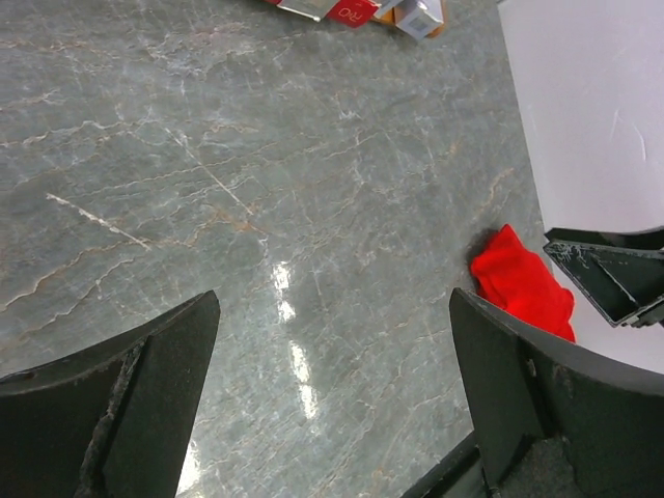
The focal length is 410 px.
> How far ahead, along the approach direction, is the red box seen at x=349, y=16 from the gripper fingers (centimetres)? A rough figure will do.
34cm
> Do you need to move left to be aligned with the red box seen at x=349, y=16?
No
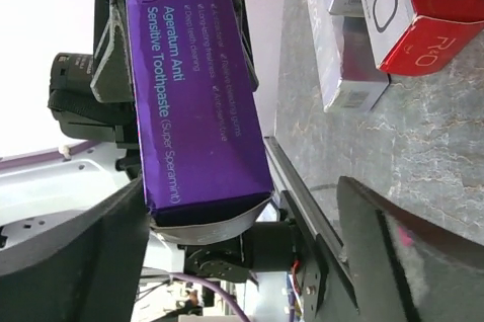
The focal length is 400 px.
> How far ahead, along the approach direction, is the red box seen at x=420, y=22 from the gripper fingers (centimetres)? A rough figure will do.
8cm
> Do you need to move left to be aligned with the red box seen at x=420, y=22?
No
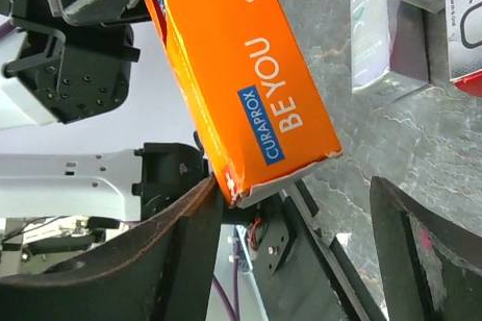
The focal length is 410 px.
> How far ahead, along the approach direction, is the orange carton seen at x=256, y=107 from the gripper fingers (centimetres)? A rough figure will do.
1cm
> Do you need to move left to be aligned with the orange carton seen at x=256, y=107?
Yes
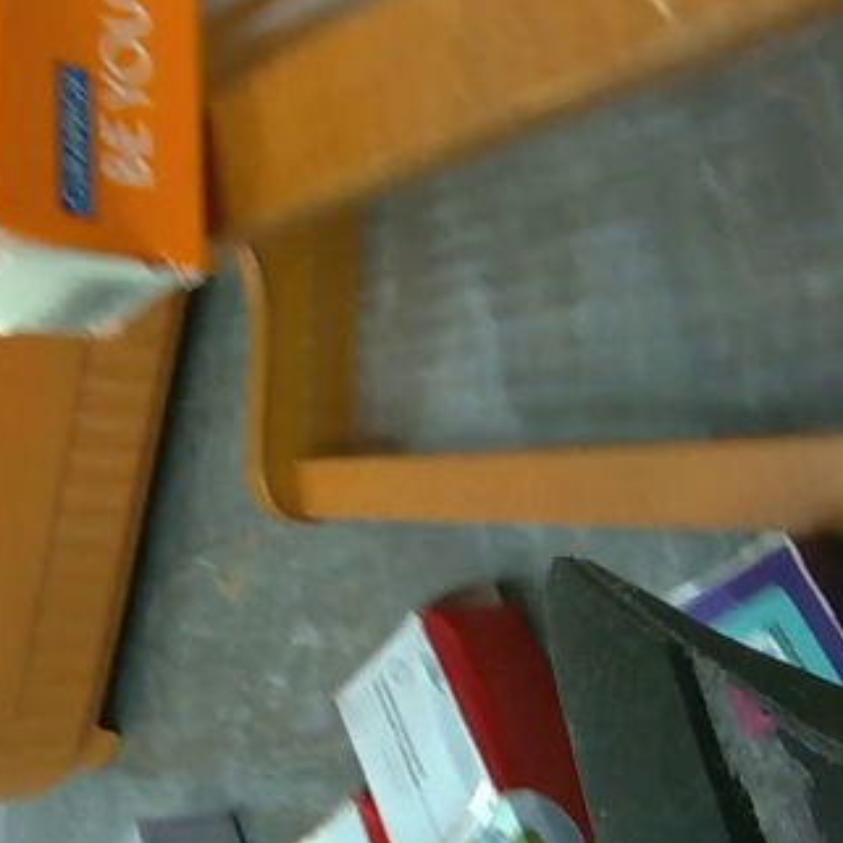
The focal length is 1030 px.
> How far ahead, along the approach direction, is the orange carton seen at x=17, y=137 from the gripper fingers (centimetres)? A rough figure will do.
4cm
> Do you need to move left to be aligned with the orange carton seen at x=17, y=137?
Yes
